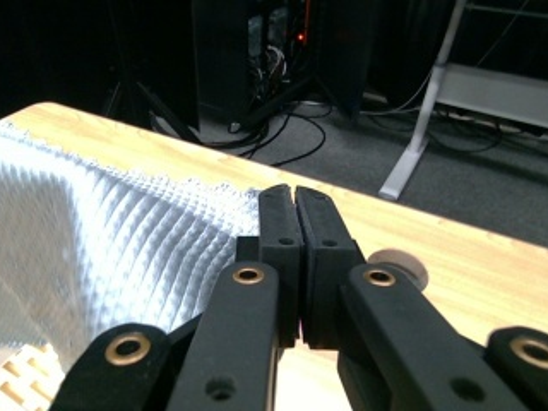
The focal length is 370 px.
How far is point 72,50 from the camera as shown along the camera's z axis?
4.023ft

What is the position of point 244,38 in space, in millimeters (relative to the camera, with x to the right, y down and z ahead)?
(-111, -611, 1354)

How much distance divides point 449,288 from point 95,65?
140.0 centimetres

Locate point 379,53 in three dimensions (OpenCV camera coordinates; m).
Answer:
(0.499, -0.720, 1.779)

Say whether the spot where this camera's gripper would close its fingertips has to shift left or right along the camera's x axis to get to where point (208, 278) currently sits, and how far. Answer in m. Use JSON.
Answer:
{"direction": "left", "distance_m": 0.022}

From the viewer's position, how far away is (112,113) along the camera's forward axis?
1.397 m

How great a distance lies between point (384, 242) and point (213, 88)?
1328 millimetres

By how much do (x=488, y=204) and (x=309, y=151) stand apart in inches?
27.72

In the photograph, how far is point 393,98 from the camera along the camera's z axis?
1.854 meters

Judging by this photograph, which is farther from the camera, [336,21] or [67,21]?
[336,21]

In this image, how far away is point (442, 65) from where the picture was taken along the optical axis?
4.308ft

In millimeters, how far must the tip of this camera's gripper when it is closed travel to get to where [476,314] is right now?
236

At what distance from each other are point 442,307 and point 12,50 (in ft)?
4.301

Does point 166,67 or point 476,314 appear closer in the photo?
point 476,314

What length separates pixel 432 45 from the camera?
163.0 cm

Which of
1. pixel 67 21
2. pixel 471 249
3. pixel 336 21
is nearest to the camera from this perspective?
pixel 471 249

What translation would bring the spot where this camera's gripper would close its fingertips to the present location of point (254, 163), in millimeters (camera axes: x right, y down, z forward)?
(-28, -55, 315)

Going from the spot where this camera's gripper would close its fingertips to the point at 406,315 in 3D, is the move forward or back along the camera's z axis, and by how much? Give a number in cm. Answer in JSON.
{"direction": "back", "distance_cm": 5.2}

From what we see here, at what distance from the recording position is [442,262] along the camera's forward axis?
319mm

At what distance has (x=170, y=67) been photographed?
1.436 metres

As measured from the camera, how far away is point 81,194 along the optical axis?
0.383 ft

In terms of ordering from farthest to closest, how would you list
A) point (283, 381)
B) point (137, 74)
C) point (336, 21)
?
point (336, 21) > point (137, 74) > point (283, 381)

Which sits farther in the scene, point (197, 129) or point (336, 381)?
point (197, 129)

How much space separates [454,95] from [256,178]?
1.246 meters

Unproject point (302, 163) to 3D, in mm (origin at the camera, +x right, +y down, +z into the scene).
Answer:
(114, -171, 1528)

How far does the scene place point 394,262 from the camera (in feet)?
1.045

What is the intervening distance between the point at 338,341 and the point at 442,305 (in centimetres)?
24.2
